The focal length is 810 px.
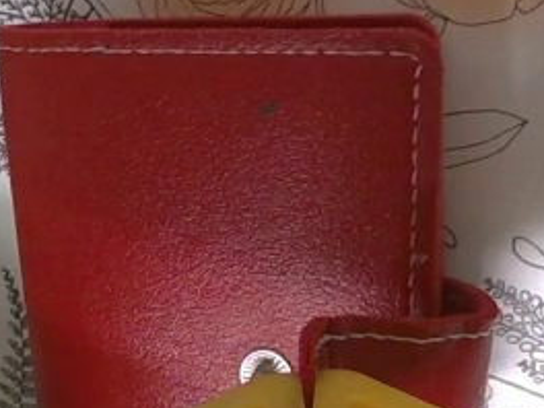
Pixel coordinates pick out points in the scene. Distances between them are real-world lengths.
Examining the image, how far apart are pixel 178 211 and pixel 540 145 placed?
2.11 inches

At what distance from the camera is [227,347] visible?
118 mm

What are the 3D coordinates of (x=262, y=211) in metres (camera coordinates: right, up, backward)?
(-0.001, -0.001, -0.108)

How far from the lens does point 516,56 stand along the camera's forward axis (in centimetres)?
11.5

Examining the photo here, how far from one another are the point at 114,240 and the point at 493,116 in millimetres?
59

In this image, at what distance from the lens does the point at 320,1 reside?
0.409 ft

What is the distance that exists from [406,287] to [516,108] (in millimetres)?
32

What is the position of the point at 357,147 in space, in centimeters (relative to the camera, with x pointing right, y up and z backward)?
(1.1, 0.7, -9.9)

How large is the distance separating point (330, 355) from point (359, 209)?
1.8cm

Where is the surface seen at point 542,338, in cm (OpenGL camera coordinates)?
(4.2, -2.0, -12.5)

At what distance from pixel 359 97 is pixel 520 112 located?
0.033 m

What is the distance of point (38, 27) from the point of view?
4.56 inches

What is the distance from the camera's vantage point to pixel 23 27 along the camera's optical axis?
11.6cm

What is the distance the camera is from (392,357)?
0.334 ft

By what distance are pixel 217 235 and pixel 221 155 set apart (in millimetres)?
12

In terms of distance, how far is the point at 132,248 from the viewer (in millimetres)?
119

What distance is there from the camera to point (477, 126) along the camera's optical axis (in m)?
0.120

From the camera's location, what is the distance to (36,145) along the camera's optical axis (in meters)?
0.118
